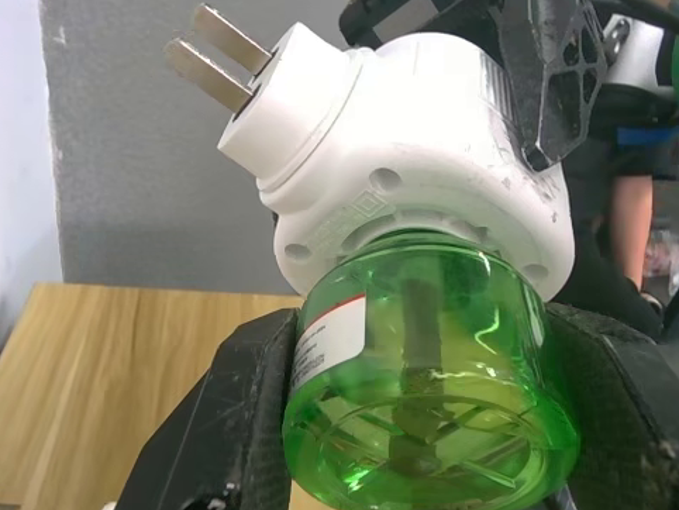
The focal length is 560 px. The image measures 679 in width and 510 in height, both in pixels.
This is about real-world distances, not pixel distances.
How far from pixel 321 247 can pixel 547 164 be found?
0.144 ft

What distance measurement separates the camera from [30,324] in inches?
17.64

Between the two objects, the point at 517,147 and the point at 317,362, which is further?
the point at 517,147

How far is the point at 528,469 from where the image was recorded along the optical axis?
75 mm

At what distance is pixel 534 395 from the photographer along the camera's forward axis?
69 millimetres

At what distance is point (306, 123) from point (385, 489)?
60mm

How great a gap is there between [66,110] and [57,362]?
1.192 ft

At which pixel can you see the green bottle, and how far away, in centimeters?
[419, 389], 6.8 centimeters

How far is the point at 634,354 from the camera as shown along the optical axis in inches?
2.66

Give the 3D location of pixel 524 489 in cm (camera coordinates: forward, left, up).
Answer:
(7.8, -2.7, -3.4)

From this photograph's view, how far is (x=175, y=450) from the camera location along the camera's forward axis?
0.06m

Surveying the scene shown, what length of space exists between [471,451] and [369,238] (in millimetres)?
41

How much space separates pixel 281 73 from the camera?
0.314 ft

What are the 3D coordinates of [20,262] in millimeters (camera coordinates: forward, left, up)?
(575, 320, -8)

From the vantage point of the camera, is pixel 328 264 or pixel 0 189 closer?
pixel 328 264

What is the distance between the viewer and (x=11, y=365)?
40.9 cm

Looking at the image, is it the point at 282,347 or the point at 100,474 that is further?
the point at 100,474

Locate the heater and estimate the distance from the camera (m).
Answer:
(403, 151), 0.091 m

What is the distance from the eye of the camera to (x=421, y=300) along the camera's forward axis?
77 millimetres
